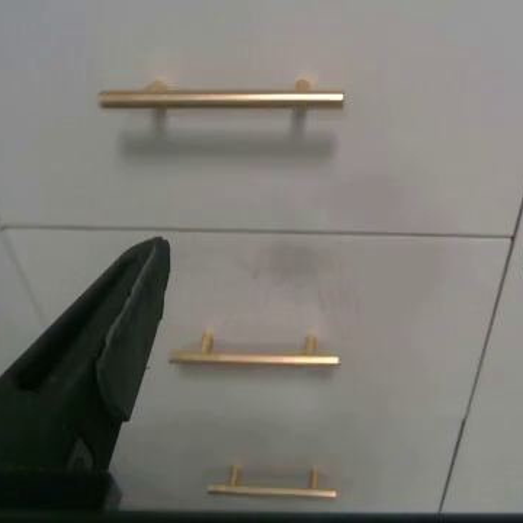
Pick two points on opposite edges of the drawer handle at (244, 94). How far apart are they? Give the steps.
True span ≈ 14.2 cm
Edge pixels: (99, 94), (343, 94)
Apparent span = 343 − 99 = 244 px
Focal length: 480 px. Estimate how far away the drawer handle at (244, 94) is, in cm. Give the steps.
Distance = focal length × true span / apparent span = 480 × 14.2 / 244 = 27.9 cm
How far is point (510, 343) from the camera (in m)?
0.45
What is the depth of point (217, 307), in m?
0.42
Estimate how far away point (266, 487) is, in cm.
62.9
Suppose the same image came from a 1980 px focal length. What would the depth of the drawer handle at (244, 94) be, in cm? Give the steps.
Distance = focal length × true span / apparent span = 1980 × 14.2 / 244 = 115.2 cm
